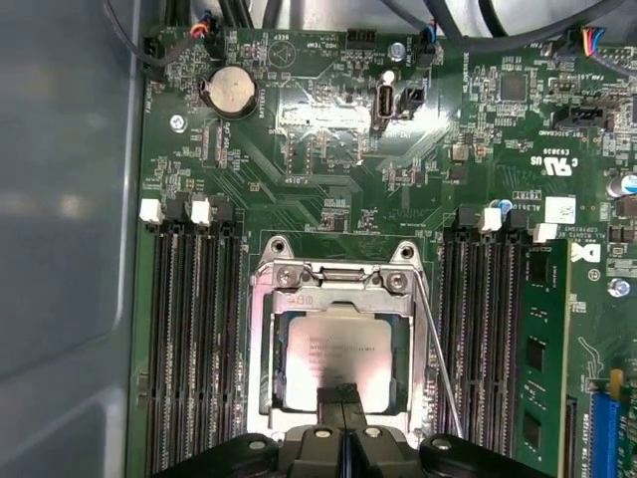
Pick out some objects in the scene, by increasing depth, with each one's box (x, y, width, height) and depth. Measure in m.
- metal screw: [432, 438, 19, 13]; 0.105 m
- black cable: [103, 0, 93, 68]; 0.157 m
- black cable: [424, 0, 202, 53]; 0.161 m
- blue expansion slot: [591, 392, 29, 86]; 0.162 m
- silver capacitor: [606, 173, 31, 24]; 0.162 m
- metal screw: [388, 273, 19, 18]; 0.166 m
- metal screw: [277, 267, 21, 20]; 0.166 m
- metal screw: [608, 278, 23, 20]; 0.169 m
- black RAM slot: [215, 226, 26, 215]; 0.169 m
- metal screw: [388, 42, 19, 20]; 0.171 m
- green motherboard: [127, 29, 510, 449]; 0.172 m
- metal screw: [169, 115, 18, 18]; 0.172 m

